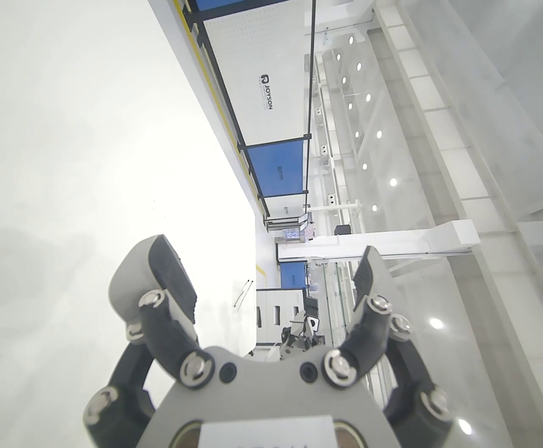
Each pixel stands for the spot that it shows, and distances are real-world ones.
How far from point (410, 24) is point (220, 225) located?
5875 millimetres

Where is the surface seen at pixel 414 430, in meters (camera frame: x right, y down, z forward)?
(0.044, 0.060, 0.056)

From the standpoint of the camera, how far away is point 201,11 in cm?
121.9

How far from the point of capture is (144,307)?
7.4cm

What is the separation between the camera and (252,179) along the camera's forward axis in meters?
2.54

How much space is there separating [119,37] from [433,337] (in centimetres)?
455.4

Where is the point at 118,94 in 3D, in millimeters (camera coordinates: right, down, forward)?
(-148, -133, 189)

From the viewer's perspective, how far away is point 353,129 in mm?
4867

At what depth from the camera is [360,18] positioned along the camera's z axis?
3889mm

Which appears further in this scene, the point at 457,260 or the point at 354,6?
the point at 354,6

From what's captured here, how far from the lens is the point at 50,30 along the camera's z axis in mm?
134

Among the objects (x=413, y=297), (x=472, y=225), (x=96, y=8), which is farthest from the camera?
(x=413, y=297)

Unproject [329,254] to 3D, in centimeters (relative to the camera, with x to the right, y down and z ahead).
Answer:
(119.8, 49.5, 357.0)

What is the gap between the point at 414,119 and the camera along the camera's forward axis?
3.60 metres

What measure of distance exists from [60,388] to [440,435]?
0.23m

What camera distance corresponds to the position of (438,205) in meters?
3.38

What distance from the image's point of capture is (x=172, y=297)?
0.272ft

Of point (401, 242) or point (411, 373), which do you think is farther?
point (401, 242)

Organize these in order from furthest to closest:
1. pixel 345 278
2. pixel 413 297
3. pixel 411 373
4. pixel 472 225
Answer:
pixel 345 278
pixel 413 297
pixel 472 225
pixel 411 373

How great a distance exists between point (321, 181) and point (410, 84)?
2355 mm

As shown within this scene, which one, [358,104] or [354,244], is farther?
[358,104]

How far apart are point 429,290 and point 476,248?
0.94 m

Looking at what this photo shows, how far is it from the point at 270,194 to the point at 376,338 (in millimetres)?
2771
